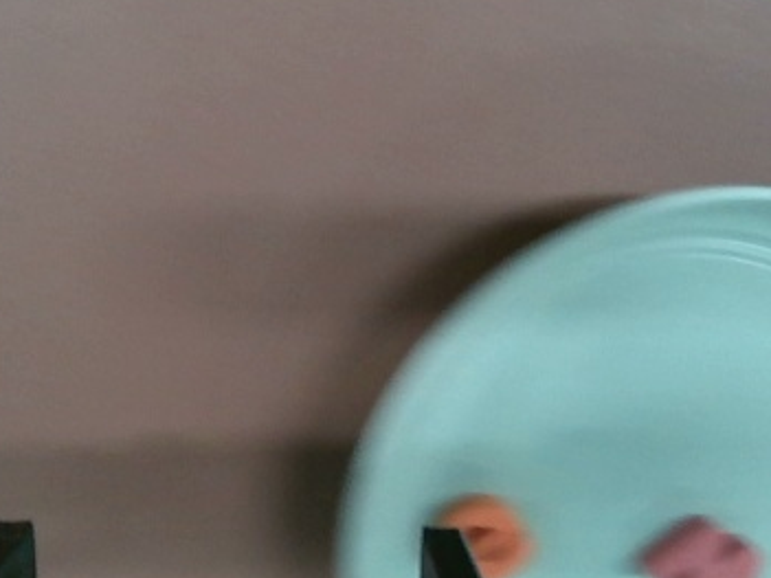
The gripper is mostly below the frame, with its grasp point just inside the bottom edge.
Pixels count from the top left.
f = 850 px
Question: How far are the gripper fingertips from the blue plate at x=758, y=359, in m? Answer in JSON.
Answer: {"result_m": 0.169}

